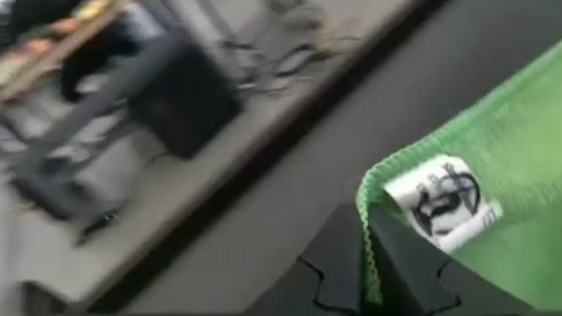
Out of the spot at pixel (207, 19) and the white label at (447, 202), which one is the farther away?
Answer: When the spot at pixel (207, 19) and the white label at (447, 202) are compared by camera distance, the farther is the spot at pixel (207, 19).
